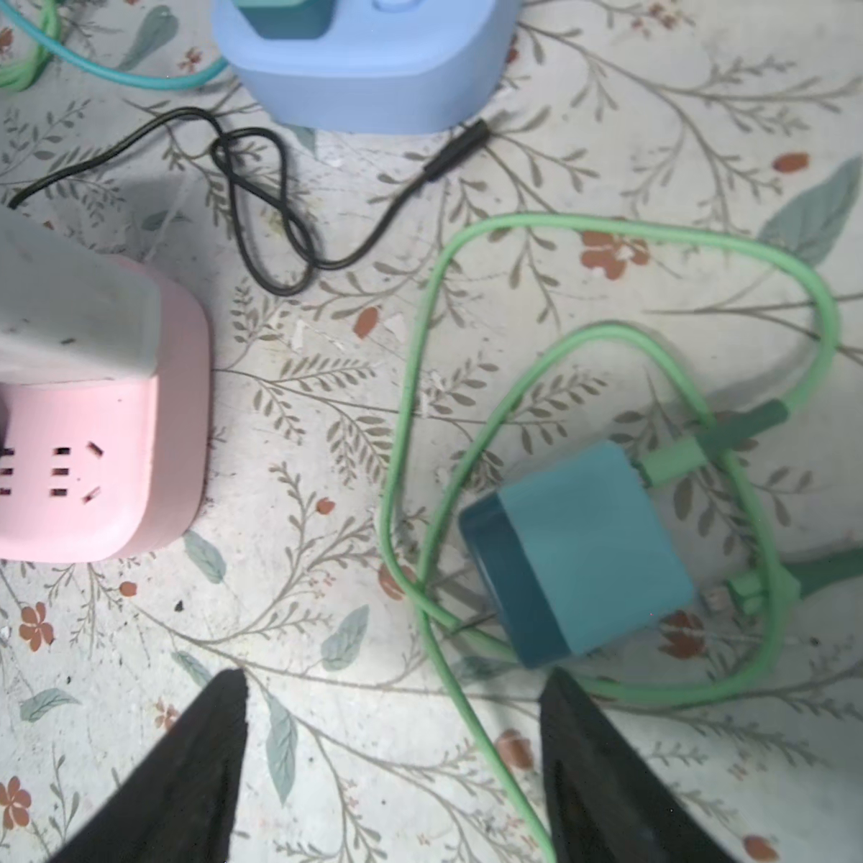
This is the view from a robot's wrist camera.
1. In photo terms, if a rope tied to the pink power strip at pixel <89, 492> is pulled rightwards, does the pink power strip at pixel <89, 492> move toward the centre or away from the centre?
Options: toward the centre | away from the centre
toward the centre
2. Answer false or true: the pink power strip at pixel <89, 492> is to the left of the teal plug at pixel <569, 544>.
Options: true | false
true
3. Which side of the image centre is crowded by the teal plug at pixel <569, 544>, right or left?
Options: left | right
right
